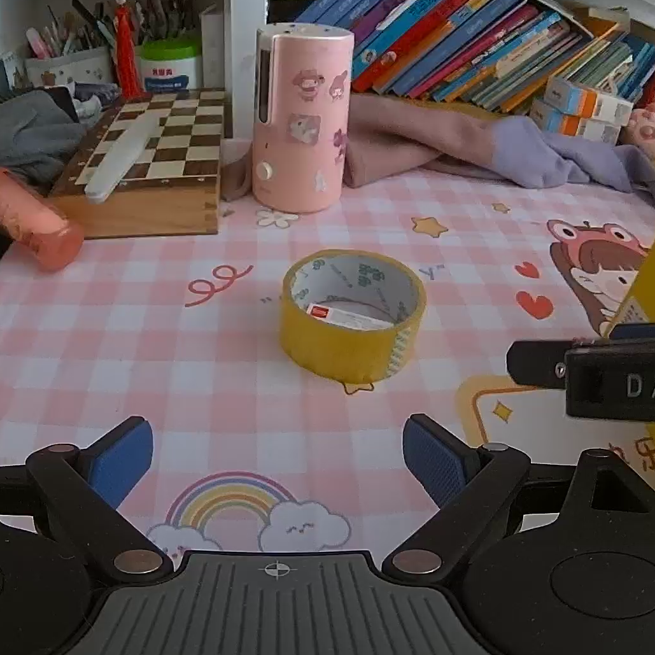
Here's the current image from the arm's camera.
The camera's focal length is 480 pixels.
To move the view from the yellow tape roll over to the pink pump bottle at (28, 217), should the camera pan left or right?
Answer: Left
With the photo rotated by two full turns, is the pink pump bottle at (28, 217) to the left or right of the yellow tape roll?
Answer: Left
